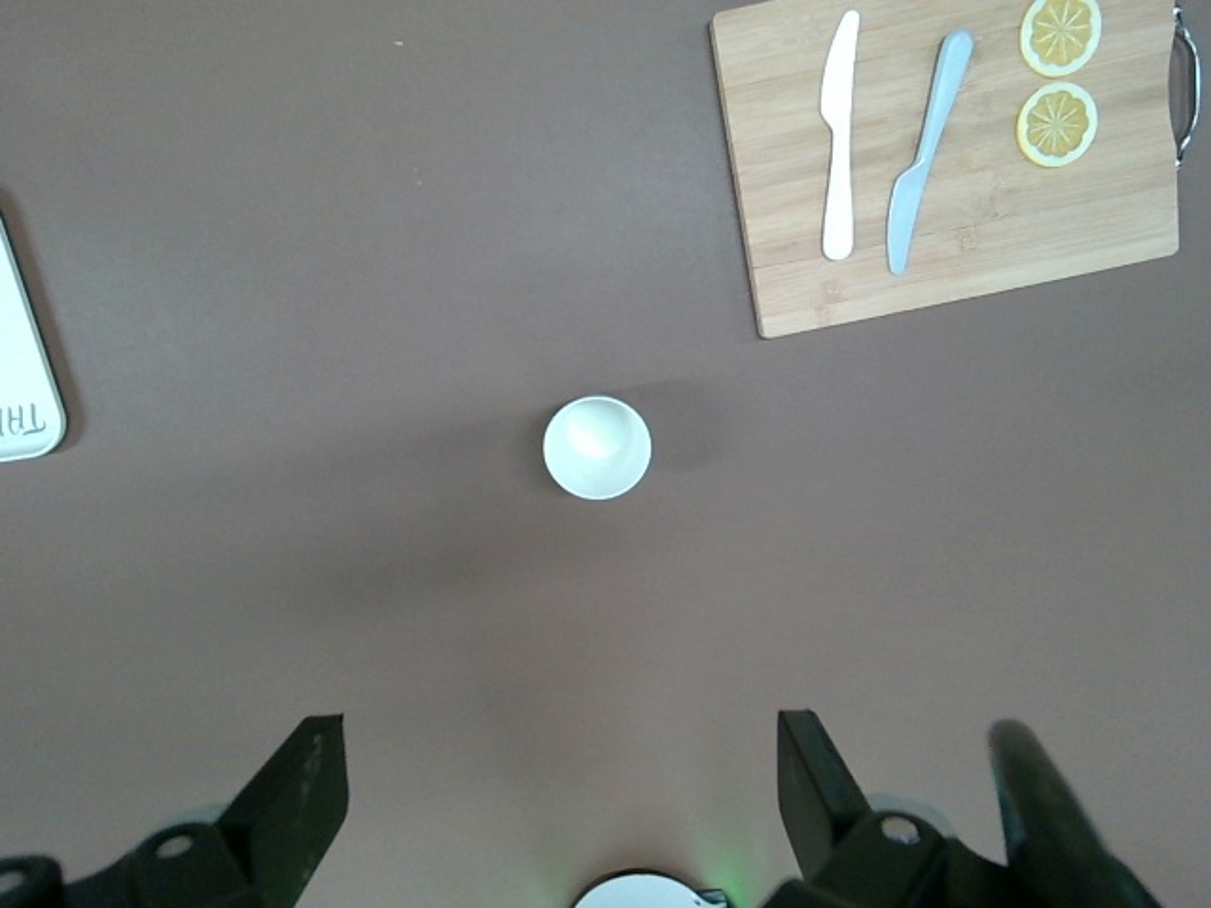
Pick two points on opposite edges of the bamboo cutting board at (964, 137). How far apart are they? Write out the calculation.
Physical size ≈ 33.8 cm
Edge pixels: (731, 175), (1168, 105)
Apparent size = √((1168 - 731)² + (175 - 105)²) = 443 px
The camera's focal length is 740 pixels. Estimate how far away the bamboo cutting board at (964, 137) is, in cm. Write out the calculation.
Distance = focal length × physical size / apparent size = 740 × 33.8 / 443 = 56.5 cm
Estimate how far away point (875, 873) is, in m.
0.095
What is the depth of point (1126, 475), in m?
0.623
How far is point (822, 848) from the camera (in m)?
0.117
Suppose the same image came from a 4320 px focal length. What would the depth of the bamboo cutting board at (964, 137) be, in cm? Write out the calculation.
Distance = focal length × physical size / apparent size = 4320 × 33.8 / 443 = 329.6 cm
